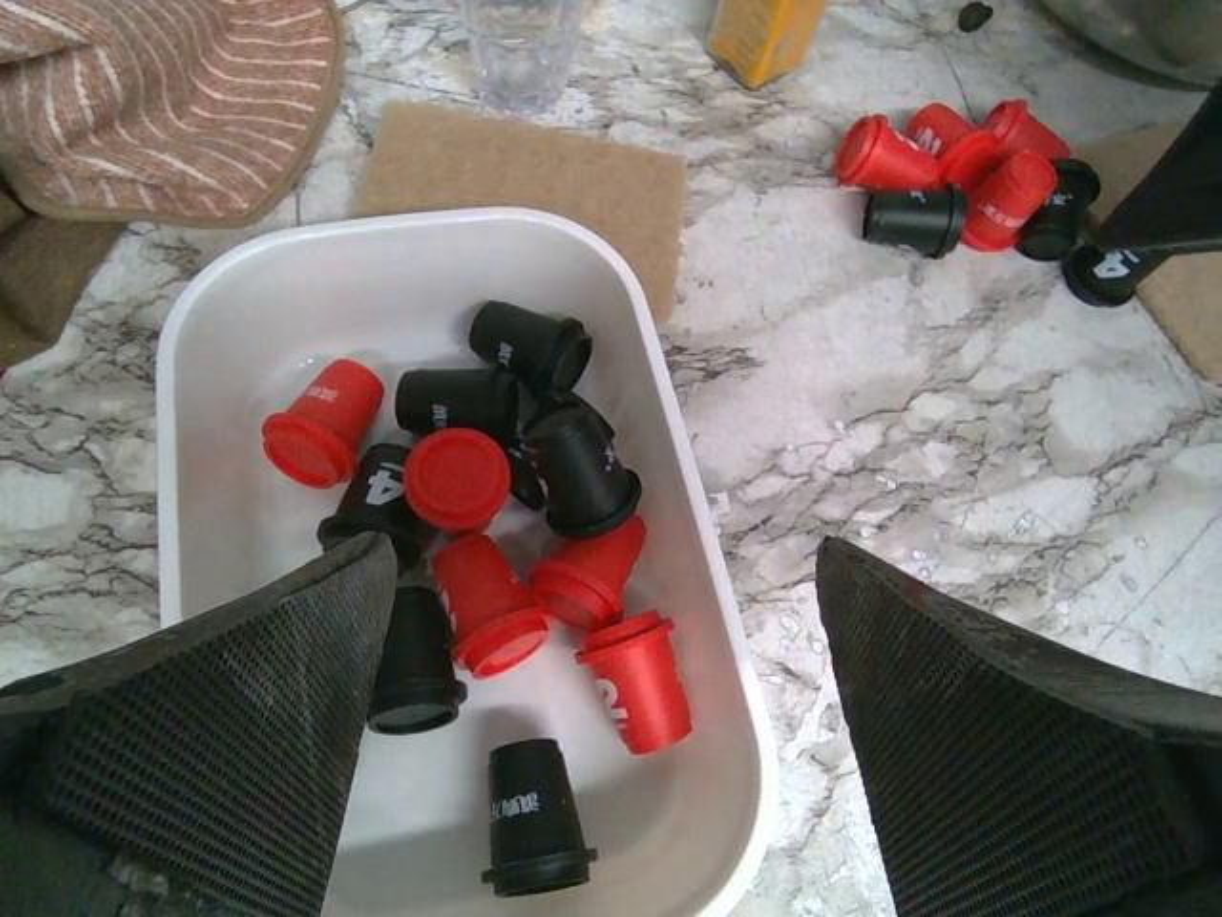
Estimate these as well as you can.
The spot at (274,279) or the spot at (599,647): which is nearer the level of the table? The spot at (599,647)
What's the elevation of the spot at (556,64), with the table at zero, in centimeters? About 2 cm
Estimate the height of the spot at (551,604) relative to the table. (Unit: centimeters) About 3 cm
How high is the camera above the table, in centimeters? About 29 cm
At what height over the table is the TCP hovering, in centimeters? About 14 cm
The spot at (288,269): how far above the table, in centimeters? About 5 cm
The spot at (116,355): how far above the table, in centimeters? About 0 cm
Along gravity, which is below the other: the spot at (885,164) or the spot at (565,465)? The spot at (885,164)
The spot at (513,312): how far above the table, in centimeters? About 3 cm
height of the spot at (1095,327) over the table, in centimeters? About 0 cm
